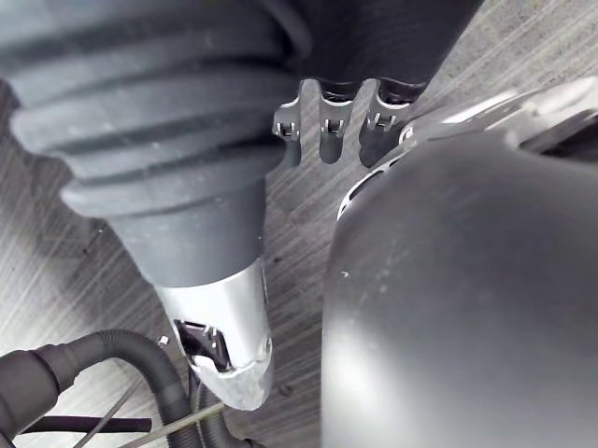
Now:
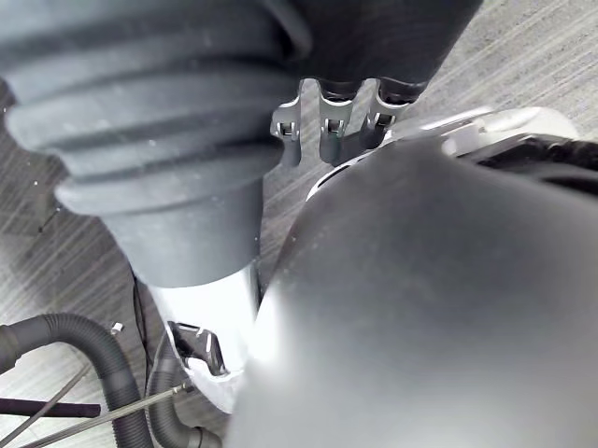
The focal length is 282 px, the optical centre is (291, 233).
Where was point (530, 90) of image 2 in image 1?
[574, 64]
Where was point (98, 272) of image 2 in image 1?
[140, 288]
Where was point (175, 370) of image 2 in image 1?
hidden
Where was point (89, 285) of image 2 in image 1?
[132, 301]
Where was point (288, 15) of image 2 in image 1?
on the gripper
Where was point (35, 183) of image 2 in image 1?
hidden
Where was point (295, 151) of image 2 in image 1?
on the gripper
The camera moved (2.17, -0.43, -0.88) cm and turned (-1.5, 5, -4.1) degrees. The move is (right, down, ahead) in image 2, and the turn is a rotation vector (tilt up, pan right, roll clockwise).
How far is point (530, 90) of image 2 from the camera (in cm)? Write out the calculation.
Match in image 1: (574, 64)
Lens distortion: too large to triangulate
Depth ~ 45.2 cm
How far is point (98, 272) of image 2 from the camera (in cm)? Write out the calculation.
Match in image 1: (140, 288)
Lens distortion: small
With the camera's turn undone = (140, 288) rotated by (1.5, -5, 4.1) degrees = (104, 271)
Disparity in x = 104 - 98 = 6 px, too small to triangulate
Depth ~ 85.2 cm
